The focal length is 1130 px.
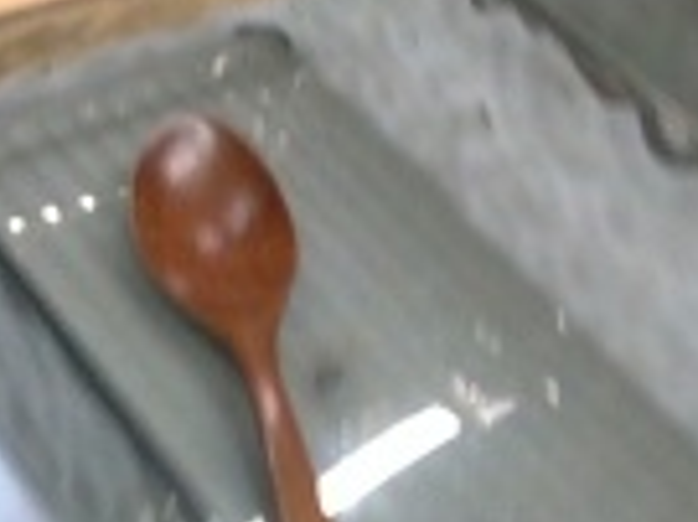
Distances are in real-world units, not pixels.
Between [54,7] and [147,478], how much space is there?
181mm

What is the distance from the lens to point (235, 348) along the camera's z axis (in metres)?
0.272

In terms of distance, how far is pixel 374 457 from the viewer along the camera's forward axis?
0.891 feet

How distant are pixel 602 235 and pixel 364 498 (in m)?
0.094

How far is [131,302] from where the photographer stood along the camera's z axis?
29.1cm

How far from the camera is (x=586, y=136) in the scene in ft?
0.933

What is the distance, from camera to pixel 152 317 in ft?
0.948

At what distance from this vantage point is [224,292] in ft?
0.914

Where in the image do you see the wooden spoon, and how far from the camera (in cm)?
(261, 416), 26.1 cm

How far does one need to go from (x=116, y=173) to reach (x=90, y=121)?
2.2 centimetres

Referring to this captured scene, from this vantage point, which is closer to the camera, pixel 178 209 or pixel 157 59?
pixel 178 209

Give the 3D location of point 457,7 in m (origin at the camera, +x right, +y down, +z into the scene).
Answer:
(0.030, -0.067, 0.305)

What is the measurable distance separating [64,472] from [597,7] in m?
0.246

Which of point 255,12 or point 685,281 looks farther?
point 255,12

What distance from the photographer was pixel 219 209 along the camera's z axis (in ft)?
0.951

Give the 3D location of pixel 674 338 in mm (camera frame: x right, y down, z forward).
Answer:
(85, 20, 286)

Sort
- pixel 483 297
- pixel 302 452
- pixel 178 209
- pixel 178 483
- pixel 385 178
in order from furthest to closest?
pixel 385 178 → pixel 483 297 → pixel 178 209 → pixel 302 452 → pixel 178 483

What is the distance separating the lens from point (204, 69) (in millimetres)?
355
